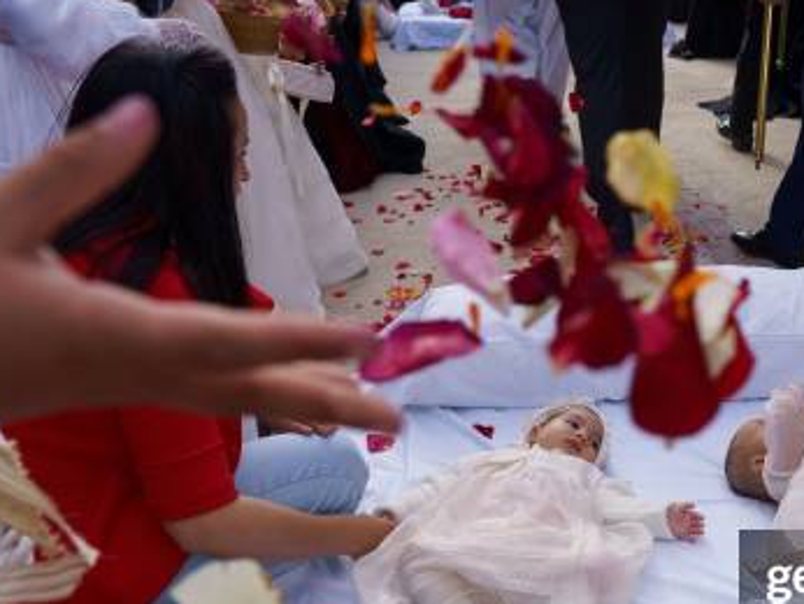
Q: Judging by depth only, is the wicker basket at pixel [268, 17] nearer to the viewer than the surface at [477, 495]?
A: no
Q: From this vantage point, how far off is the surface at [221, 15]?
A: Along the camera's viewing axis, the surface at [221, 15] is 289.1 centimeters out.
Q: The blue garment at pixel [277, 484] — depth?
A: In camera coordinates, the blue garment at pixel [277, 484] has a depth of 215.6 centimeters.
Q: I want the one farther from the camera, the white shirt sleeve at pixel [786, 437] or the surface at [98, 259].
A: Comparing the white shirt sleeve at pixel [786, 437] with the surface at [98, 259], the object at greater depth is the white shirt sleeve at pixel [786, 437].
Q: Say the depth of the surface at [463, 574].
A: The range from the camera to the surface at [463, 574] is 201.6 centimeters.
